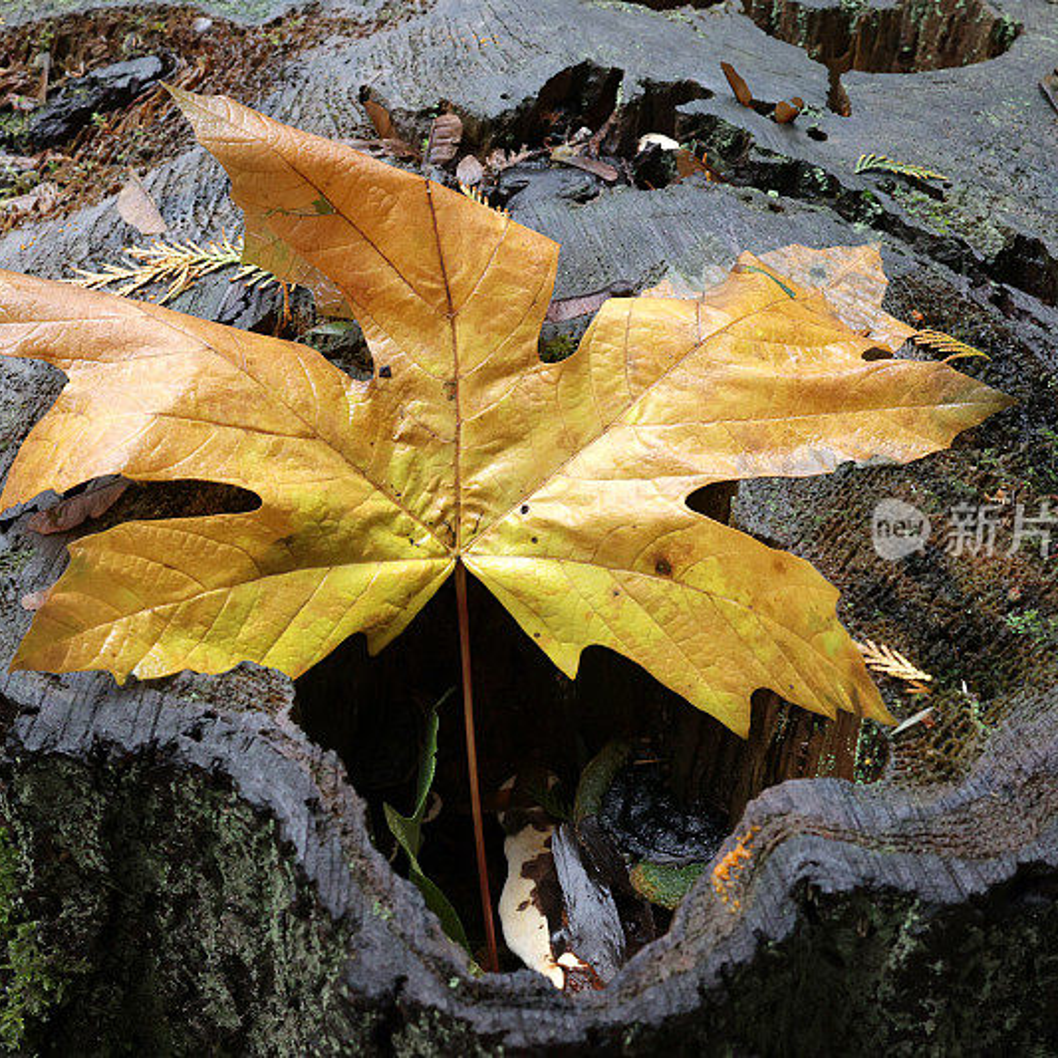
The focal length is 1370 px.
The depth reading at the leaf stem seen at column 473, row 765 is 32.7 cm.
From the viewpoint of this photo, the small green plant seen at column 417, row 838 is 32.4 cm away.
